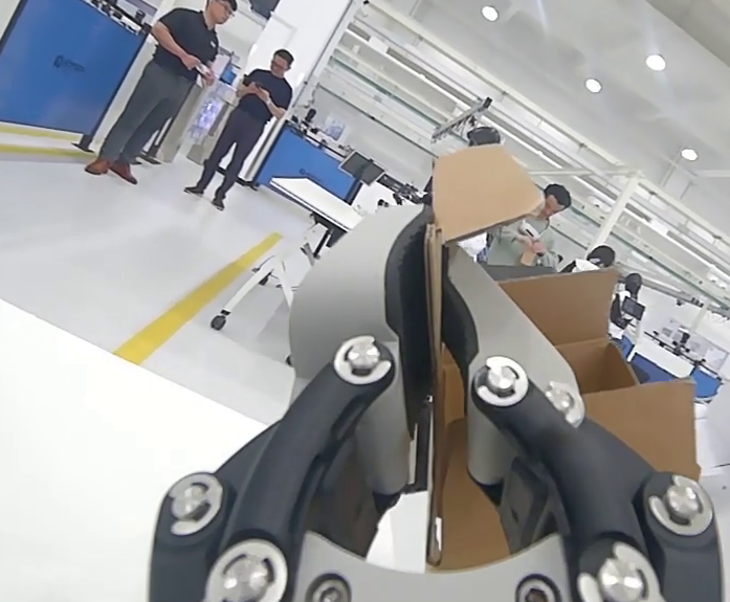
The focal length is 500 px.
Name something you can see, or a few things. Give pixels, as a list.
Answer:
- carton [590, 419]

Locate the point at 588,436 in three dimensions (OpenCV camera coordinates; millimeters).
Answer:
(35, 22, 78)

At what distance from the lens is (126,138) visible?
12.008 ft

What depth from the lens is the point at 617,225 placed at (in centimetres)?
528.9

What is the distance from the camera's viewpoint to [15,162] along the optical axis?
299.8cm

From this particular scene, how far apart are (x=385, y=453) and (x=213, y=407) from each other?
610mm

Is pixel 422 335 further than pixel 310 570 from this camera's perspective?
Yes

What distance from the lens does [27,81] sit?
2950mm

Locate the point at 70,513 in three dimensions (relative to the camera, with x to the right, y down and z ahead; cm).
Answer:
(-23.0, 16.6, 43.3)

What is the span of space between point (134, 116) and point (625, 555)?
4160 mm

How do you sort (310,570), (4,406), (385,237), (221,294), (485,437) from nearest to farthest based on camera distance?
(310,570) → (485,437) → (385,237) → (4,406) → (221,294)

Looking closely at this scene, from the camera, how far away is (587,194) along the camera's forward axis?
17.463 feet

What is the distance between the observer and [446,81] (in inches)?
202.87

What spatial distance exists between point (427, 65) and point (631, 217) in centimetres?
283.2

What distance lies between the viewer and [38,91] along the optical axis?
308.7 centimetres

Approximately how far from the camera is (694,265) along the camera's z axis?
5226 mm

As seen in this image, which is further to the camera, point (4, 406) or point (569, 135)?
point (569, 135)

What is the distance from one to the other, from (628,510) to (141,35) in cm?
441.3
